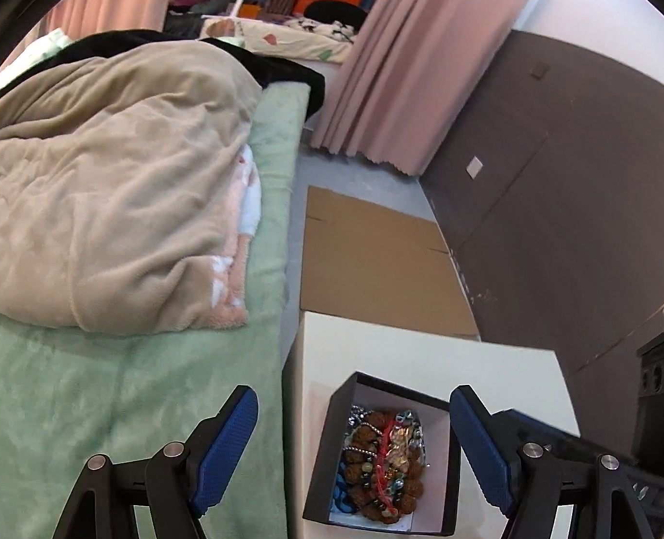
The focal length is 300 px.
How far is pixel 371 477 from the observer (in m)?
0.18

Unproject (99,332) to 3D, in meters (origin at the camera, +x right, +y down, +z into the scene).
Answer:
(-0.199, 0.044, 0.191)

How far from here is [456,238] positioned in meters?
1.32

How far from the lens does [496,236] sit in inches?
41.90

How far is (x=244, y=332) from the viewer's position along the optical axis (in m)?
0.28

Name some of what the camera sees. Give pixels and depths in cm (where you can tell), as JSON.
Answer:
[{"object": "black open box", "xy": [322, 475], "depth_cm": 16.2}, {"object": "beige blanket", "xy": [108, 176]}, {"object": "white table", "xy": [427, 360], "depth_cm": 31.9}, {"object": "green sheet", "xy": [108, 408], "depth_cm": 17.6}, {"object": "dark brown wall", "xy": [591, 191], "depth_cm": 64.2}]

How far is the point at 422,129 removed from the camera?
57.08 inches

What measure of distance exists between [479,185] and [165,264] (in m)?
1.33

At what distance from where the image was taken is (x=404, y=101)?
4.379 ft

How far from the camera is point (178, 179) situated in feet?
1.02

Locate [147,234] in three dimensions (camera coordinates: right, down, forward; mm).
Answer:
(-172, -38, 238)

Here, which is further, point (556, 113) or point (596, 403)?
point (556, 113)

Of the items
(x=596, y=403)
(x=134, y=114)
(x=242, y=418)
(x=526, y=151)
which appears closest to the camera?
(x=242, y=418)

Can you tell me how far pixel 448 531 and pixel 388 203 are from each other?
143.7cm

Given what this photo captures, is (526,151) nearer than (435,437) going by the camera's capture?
No

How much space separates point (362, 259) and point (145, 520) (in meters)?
1.04

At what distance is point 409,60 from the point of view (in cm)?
117.9

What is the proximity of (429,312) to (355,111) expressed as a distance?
104.9 centimetres
